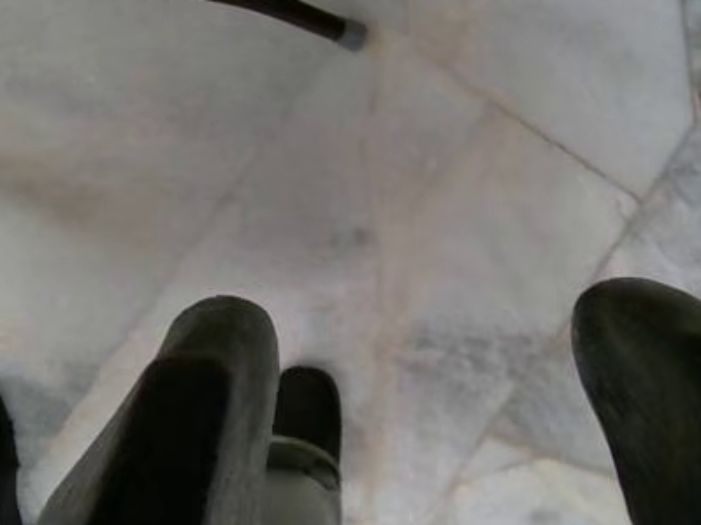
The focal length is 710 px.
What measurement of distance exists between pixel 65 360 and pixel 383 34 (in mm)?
425

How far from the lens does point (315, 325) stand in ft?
2.13

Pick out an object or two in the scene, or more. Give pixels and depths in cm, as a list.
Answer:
- tile floor (292, 162): 65.9 cm

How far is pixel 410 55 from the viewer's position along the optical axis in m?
0.67

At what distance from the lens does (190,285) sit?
0.65 meters

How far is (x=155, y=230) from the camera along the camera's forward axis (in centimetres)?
65.2

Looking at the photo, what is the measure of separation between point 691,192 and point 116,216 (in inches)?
21.16

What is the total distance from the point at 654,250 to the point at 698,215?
0.05 meters

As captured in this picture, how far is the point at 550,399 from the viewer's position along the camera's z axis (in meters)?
0.65

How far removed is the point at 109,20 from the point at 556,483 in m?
0.60

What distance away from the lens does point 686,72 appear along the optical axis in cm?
68.0

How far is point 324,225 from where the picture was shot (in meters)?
0.66

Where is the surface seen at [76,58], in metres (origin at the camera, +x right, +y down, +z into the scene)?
(-0.258, -0.191, 0.659)

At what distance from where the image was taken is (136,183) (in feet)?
2.15

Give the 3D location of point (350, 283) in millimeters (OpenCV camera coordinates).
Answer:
(0, 20, 653)
